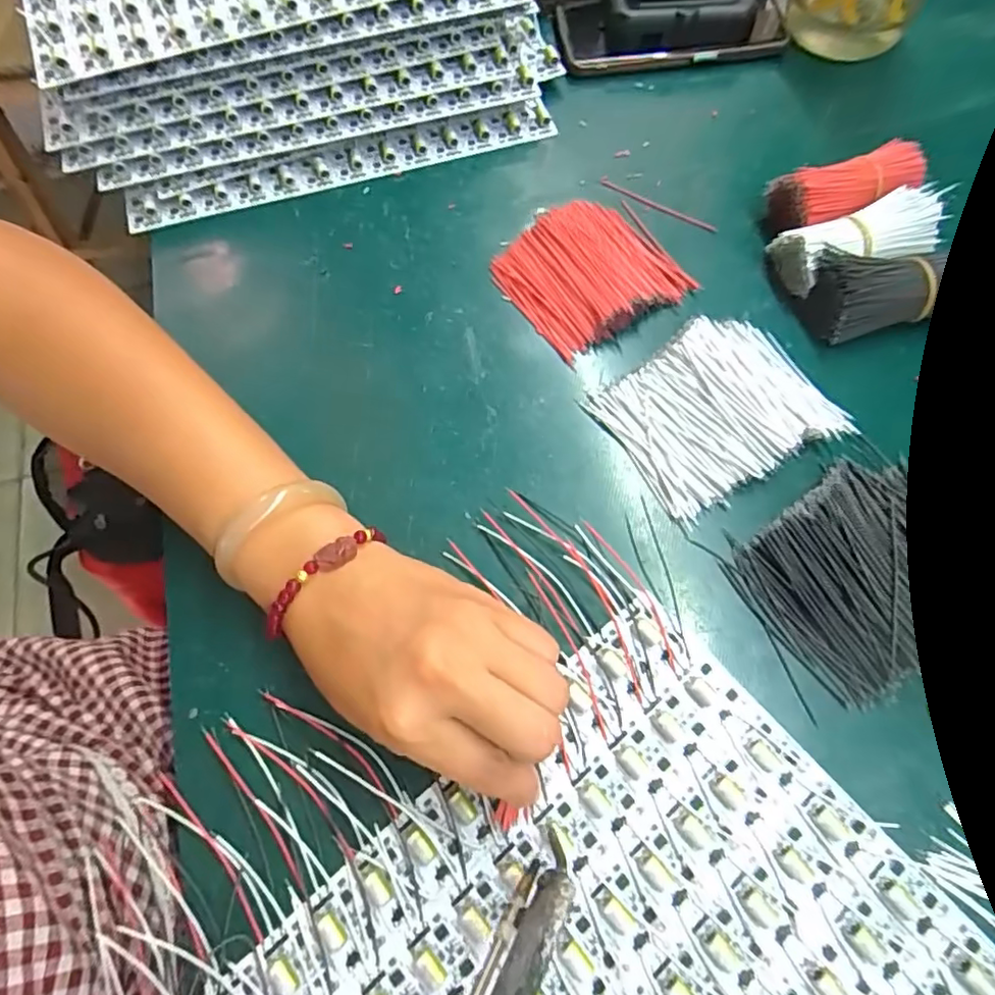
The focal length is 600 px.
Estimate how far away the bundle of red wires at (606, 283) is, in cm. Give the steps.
Edge pixels: (536, 216), (635, 320)
Physical size ≈ 8.6 cm
Size in pixels = √((635 - 536)² + (320 - 216)²) = 144 px
Distance from the camera = focal length · physical size / size in pixels = 600 · 8.6 / 144 = 35.8 cm
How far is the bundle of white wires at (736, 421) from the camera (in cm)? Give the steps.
Edge pixels: (640, 475), (795, 363)
Physical size ≈ 10.3 cm
Size in pixels = √((795 - 640)² + (475 - 363)²) = 191 px
Distance from the camera = focal length · physical size / size in pixels = 600 · 10.3 / 191 = 32.4 cm
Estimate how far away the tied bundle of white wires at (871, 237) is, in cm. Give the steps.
Edge pixels: (765, 254), (954, 188)
Physical size ≈ 11.7 cm
Size in pixels = √((954 - 765)² + (254 - 188)²) = 200 px
Distance from the camera = focal length · physical size / size in pixels = 600 · 11.7 / 200 = 35.1 cm
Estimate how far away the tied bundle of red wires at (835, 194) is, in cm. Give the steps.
Edge pixels: (764, 210), (926, 159)
Physical size ≈ 10.4 cm
Size in pixels = √((926 - 764)² + (210 - 159)²) = 170 px
Distance from the camera = focal length · physical size / size in pixels = 600 · 10.4 / 170 = 36.7 cm
